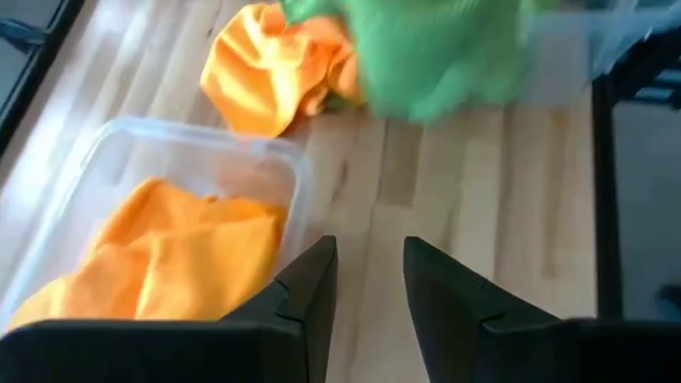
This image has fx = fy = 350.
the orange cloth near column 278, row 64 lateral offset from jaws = Left by 8.9 centimetres
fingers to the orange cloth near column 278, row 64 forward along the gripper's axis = 34.7 centimetres
